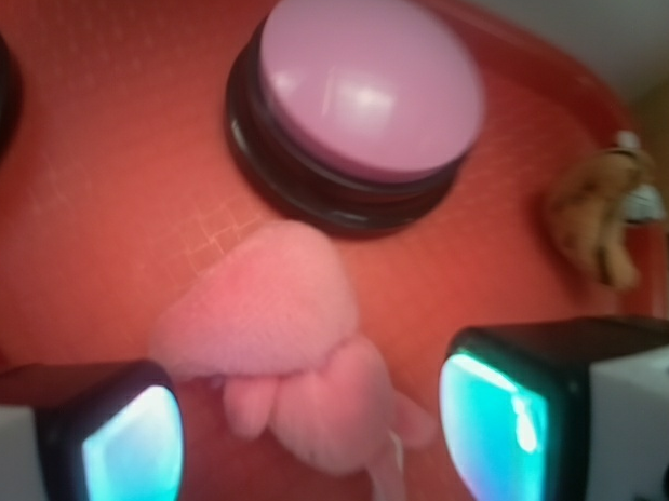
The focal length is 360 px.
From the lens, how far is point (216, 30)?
12.9 cm

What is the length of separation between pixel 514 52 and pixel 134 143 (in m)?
0.16

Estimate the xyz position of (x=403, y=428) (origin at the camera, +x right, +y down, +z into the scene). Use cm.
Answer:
(2.0, 5.0, 9.9)

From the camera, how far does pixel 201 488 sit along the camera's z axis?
0.295ft

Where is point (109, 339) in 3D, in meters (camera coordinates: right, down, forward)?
(-0.062, 0.025, 0.093)

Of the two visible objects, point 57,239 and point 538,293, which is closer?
point 57,239

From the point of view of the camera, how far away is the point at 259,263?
0.253ft

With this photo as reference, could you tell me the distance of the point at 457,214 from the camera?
136mm

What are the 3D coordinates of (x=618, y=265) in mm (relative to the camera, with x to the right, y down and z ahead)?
(104, 5, 126)

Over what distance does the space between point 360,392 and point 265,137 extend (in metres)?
0.07

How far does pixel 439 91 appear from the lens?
0.10 metres

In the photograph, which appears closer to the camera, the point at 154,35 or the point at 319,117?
the point at 319,117

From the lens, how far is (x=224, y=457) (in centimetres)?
9.4

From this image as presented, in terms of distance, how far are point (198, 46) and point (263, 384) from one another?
12.0cm

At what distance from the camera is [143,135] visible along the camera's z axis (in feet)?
0.36

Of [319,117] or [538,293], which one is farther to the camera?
[538,293]

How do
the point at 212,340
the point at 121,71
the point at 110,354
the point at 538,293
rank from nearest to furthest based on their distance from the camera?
the point at 212,340 < the point at 110,354 < the point at 121,71 < the point at 538,293

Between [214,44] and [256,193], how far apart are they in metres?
0.06

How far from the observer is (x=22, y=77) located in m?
0.10

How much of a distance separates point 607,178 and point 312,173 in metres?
0.10

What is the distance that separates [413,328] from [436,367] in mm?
15

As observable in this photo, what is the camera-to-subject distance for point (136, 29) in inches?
4.71

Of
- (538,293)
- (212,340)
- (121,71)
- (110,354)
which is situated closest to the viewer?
(212,340)
